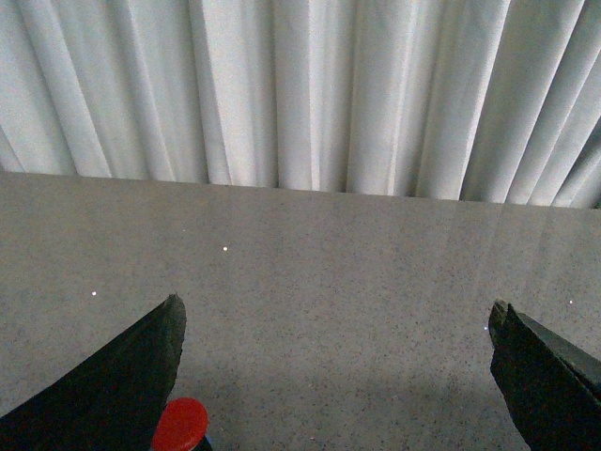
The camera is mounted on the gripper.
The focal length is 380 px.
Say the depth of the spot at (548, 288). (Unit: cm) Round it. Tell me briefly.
Looking through the camera, the spot at (548, 288) is about 48 cm away.
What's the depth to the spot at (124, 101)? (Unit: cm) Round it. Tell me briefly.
The depth of the spot at (124, 101) is 66 cm.
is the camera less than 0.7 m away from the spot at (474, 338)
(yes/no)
yes
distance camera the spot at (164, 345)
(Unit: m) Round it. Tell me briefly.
In camera coordinates, the spot at (164, 345) has a depth of 0.09 m.
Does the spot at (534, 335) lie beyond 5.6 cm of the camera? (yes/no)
yes
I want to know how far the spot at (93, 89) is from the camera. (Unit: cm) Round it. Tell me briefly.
The spot at (93, 89) has a depth from the camera of 64 cm.
